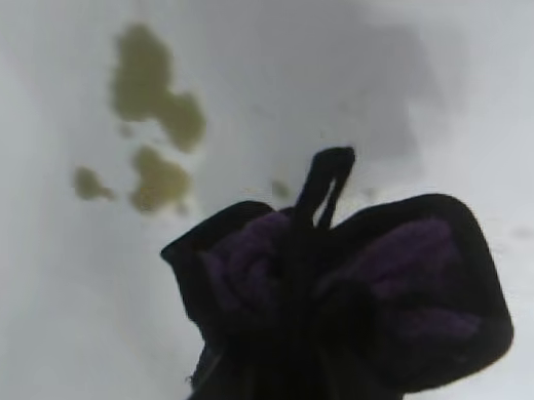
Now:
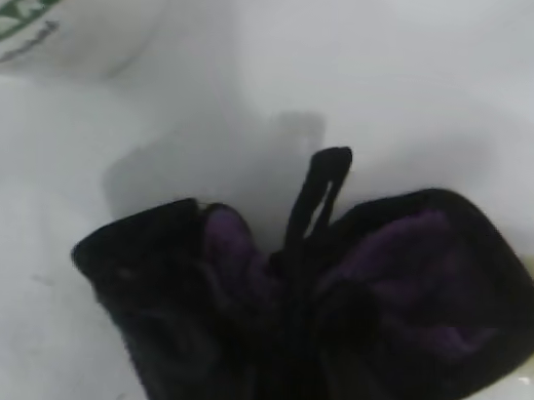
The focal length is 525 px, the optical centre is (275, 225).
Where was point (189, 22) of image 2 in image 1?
out of view
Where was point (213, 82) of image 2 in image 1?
out of view
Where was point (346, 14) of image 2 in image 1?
out of view
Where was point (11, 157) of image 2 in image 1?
out of view
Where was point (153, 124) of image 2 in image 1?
out of view
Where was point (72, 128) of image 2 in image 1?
out of view
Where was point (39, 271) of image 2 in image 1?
out of view
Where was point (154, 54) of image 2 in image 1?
out of view
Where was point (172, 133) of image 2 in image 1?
out of view
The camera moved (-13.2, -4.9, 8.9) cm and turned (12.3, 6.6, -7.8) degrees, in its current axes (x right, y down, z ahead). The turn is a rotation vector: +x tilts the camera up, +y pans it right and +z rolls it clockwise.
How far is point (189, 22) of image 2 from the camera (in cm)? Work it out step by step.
Match in image 1: out of view, so can't triangulate
Estimated depth ≈ 14.3 cm
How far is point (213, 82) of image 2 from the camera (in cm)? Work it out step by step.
Match in image 1: out of view, so can't triangulate
Estimated depth ≈ 14.2 cm
